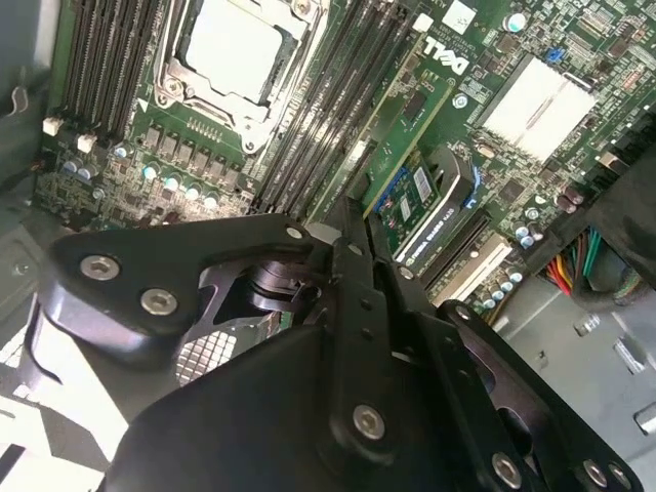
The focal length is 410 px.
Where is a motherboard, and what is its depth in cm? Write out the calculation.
Position in the image: (469, 118)
Edge pixels: (41, 154), (613, 154)
Size in the image = 613 - 41 = 572 px
True size ≈ 35.1 cm
Distance from the camera = focal length * true size / size in the image = 410 * 35.1 / 572 = 25.2 cm
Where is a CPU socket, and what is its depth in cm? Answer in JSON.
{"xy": [233, 58], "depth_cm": 21.5}
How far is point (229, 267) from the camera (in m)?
0.099
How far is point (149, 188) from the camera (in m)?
0.267
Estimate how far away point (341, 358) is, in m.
0.076
